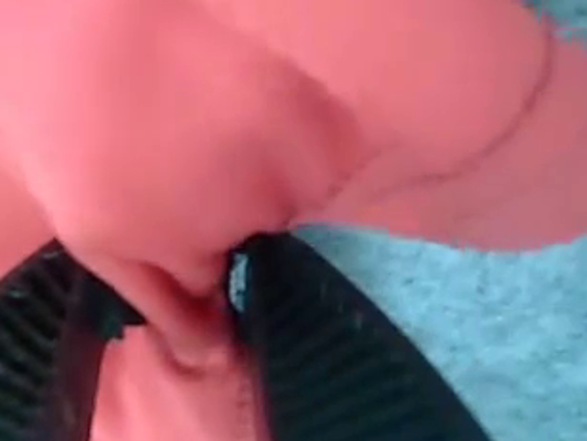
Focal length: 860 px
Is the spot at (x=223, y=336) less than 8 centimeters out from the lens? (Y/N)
N
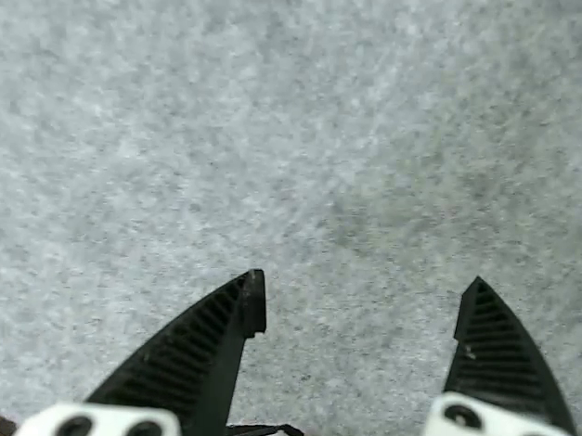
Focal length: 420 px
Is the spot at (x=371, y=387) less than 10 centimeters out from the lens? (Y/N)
N
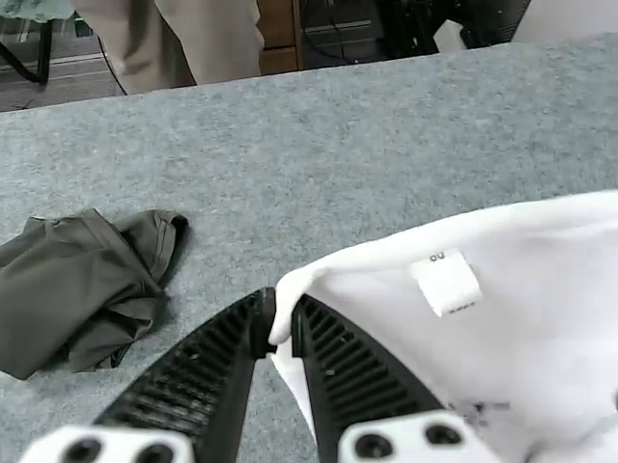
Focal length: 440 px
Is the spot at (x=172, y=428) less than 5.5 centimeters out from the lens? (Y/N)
N
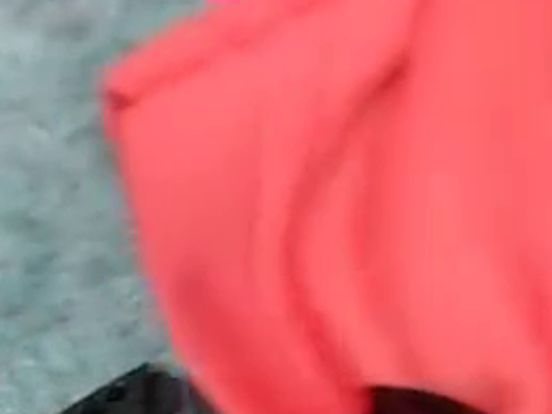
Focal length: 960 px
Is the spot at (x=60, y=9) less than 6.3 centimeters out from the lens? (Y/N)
N
